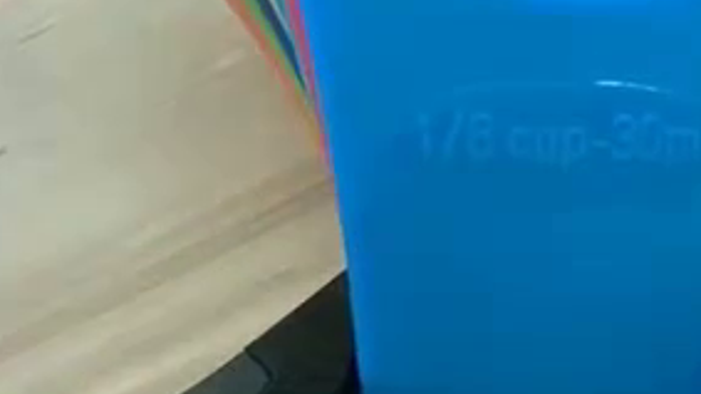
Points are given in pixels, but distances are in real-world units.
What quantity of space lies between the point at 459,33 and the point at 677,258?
1.02 inches

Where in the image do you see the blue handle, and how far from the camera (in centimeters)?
(553,320), 6.7 centimeters

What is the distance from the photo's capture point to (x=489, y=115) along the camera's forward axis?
2.37 inches

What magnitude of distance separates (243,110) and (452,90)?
90mm

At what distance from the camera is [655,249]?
0.207 feet

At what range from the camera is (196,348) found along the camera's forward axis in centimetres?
16.1

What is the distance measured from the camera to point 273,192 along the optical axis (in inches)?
5.90

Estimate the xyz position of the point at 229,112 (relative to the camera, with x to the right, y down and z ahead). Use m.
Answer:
(-0.021, -0.015, 0.146)

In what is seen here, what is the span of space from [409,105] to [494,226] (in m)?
0.012

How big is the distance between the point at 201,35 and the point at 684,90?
101 millimetres

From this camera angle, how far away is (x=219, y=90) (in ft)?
0.475

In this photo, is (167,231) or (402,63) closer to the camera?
(402,63)

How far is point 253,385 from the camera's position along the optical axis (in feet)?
0.233

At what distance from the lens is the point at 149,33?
0.143m

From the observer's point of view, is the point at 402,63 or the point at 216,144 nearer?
the point at 402,63

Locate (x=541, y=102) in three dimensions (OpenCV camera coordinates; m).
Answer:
(0.014, -0.007, 0.059)

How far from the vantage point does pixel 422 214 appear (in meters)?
0.065
